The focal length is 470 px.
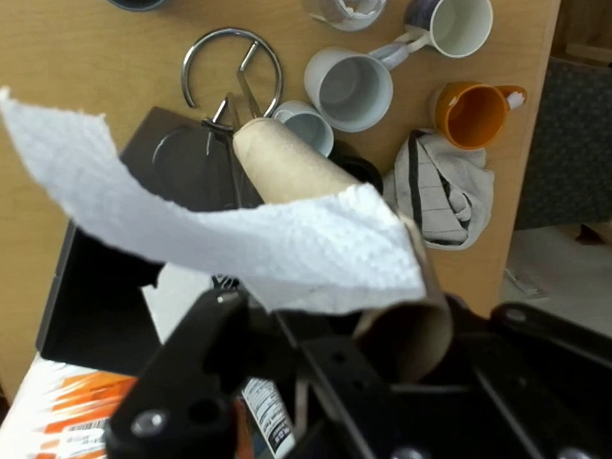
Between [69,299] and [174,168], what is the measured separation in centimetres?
35.3

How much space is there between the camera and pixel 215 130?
25.52 inches

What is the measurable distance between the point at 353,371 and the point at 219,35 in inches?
23.25

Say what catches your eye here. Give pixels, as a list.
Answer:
- core [287, 163]

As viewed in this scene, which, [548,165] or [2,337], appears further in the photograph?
[548,165]

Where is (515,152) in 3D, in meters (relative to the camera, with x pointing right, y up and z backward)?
(0.335, 0.124, -0.764)

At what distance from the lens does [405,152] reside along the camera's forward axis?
2.278ft

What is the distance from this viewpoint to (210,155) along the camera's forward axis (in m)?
0.667

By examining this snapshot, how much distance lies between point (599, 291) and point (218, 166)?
1.209 metres

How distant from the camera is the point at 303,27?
24.31 inches

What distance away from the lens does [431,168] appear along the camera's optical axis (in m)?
0.691

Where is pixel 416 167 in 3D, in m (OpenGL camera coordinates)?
(0.161, 0.090, -0.690)

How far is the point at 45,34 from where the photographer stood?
1.845ft

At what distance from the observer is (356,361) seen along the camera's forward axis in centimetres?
9.8

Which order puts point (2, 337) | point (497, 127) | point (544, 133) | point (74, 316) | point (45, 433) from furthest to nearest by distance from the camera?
point (544, 133) → point (2, 337) → point (497, 127) → point (45, 433) → point (74, 316)

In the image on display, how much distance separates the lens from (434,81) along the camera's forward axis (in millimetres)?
683

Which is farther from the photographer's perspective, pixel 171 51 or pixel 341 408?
pixel 171 51

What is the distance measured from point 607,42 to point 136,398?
75.20 inches
